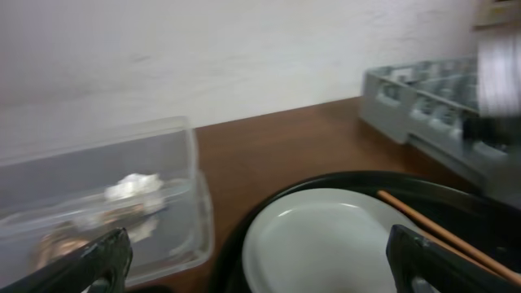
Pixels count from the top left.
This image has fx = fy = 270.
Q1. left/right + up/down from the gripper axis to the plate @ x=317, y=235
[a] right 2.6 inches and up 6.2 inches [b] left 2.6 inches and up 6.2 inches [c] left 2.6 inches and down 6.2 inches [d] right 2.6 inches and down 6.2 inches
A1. d

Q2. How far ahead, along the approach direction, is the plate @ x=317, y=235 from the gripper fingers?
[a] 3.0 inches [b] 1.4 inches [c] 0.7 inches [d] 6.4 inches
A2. d

